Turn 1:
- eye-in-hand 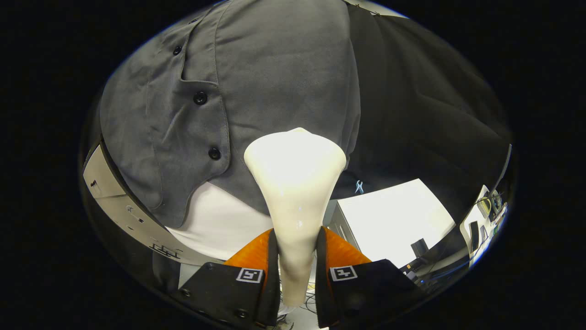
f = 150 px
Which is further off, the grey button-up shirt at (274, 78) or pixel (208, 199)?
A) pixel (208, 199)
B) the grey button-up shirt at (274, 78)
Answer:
A) pixel (208, 199)
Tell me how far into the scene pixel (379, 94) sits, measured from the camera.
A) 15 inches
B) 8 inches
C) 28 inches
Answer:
C) 28 inches
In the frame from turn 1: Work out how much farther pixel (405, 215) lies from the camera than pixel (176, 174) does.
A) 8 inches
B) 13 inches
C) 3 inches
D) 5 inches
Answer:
B) 13 inches
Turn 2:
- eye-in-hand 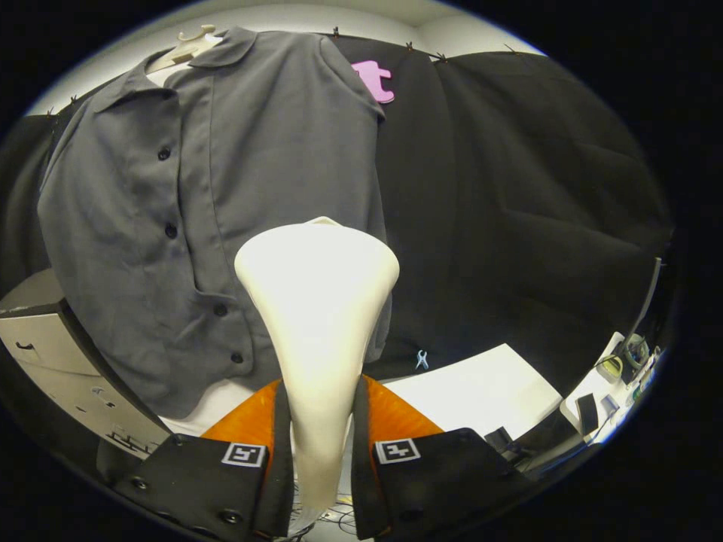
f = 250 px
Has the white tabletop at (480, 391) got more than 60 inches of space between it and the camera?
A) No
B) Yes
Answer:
A) No
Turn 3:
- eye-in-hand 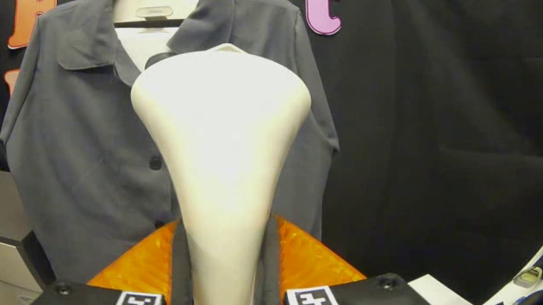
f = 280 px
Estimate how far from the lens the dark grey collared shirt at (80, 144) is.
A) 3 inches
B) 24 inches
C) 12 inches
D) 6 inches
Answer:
C) 12 inches
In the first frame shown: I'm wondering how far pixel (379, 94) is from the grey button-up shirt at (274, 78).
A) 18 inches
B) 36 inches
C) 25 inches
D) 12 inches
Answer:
B) 36 inches
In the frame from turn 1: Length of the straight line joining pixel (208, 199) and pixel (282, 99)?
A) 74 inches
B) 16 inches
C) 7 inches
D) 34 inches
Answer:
C) 7 inches
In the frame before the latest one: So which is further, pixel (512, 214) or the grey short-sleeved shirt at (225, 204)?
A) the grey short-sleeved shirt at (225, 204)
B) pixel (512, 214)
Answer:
B) pixel (512, 214)
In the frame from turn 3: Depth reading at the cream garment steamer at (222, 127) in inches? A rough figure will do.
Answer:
5 inches
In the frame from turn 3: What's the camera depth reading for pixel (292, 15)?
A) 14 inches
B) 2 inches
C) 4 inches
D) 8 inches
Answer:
A) 14 inches
